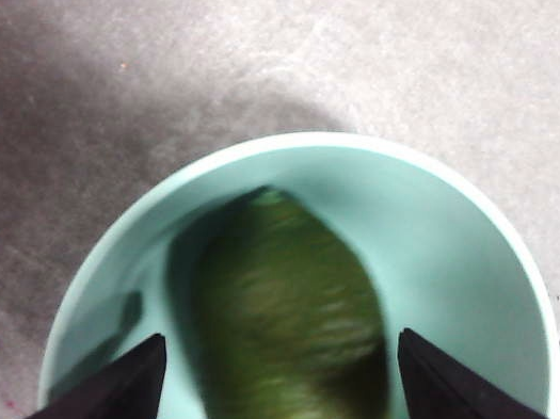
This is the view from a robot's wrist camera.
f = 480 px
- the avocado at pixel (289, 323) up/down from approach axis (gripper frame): 0.4 in up
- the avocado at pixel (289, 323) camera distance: 4.6 in
